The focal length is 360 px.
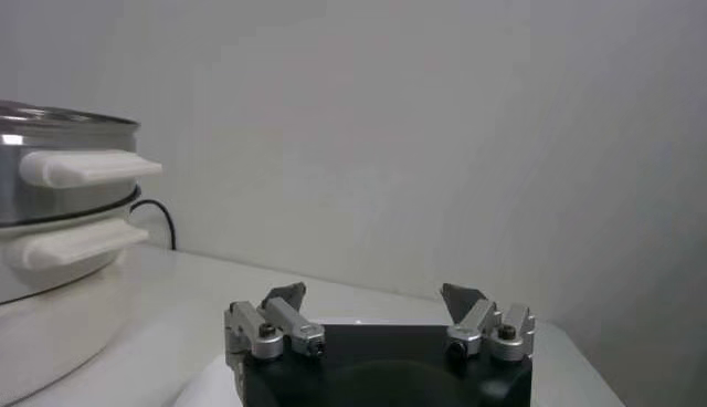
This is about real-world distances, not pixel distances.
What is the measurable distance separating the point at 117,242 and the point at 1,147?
0.098m

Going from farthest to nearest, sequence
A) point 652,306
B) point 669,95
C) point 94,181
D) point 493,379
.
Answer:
point 652,306
point 669,95
point 94,181
point 493,379

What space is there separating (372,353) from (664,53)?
576 millimetres

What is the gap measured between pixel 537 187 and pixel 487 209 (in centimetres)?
7.6

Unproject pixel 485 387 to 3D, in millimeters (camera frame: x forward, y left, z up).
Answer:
(124, -44, -63)

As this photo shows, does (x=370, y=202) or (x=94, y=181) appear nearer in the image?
(x=94, y=181)

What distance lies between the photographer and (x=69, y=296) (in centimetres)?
29.4

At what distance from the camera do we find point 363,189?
1.853ft

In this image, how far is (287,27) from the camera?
54.1cm

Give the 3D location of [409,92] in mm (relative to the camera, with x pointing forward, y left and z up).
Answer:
(529, -76, 165)

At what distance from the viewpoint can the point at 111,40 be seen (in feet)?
1.928

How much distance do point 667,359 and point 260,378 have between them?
67.7cm

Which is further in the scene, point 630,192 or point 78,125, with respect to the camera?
point 630,192

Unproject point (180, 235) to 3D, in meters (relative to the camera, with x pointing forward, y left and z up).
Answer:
(0.629, 0.309, -0.052)

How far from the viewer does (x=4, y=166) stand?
0.233 meters

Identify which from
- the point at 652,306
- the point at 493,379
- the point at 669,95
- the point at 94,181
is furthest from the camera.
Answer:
the point at 652,306

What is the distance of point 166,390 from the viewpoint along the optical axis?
31.7 cm

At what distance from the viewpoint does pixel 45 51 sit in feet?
1.996

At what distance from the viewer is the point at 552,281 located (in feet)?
1.793

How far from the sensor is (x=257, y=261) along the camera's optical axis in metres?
0.614

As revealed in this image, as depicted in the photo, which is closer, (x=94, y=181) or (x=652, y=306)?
(x=94, y=181)

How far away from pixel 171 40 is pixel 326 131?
28.9 cm

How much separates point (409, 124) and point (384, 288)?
0.261 metres
